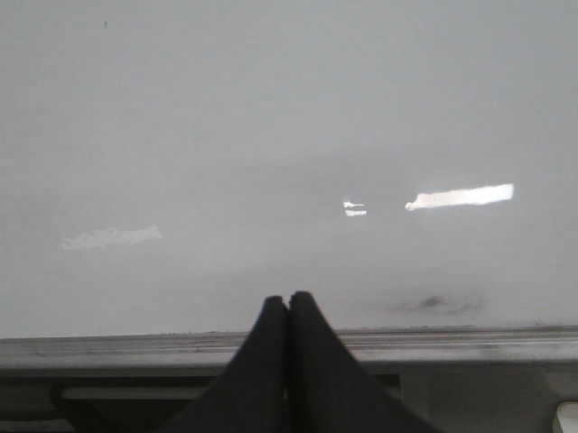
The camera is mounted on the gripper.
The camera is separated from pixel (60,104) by 28.1cm.
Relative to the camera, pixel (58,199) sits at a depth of 28.4cm.
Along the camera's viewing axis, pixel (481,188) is 23.8cm out.
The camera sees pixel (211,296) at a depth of 26.8cm.
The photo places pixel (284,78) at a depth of 25.3cm.
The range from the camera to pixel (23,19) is 28.1cm.
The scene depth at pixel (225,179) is 26.3cm.
